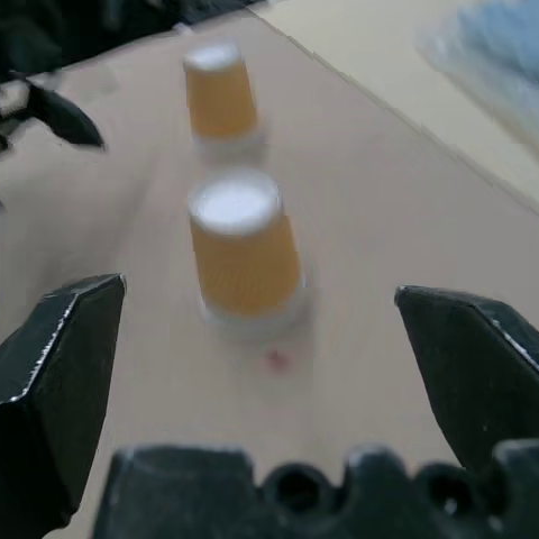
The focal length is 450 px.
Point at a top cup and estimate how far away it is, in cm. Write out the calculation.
Pixel: (220, 96)
Edges: (211, 44), (228, 148)
Size in pixels = √((228 − 211)² + (148 − 44)²) = 105 px
Real size ≈ 8.7 cm
Distance = focal length × real size / size in pixels = 450 × 8.7 / 105 = 37.3 cm
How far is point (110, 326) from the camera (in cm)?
8.8
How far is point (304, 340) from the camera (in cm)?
26.8
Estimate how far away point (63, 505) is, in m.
0.065
